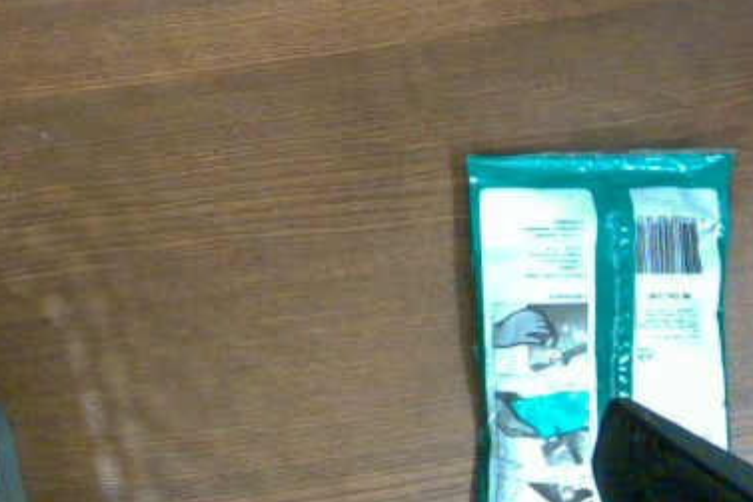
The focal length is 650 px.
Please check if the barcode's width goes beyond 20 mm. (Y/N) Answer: Y
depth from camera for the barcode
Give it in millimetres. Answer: 346
